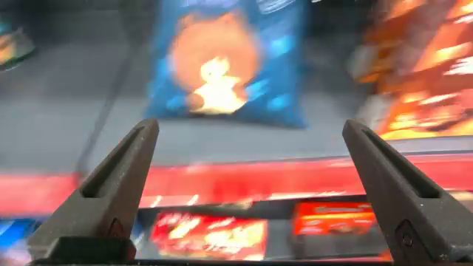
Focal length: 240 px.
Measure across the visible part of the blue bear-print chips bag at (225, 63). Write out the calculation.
Actual size ~ 15.4 cm
Edges: (155, 63), (299, 63)
Apparent size = 299 - 155 = 144 px
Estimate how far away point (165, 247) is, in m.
0.53
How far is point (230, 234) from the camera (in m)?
0.51
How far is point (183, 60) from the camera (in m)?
0.24
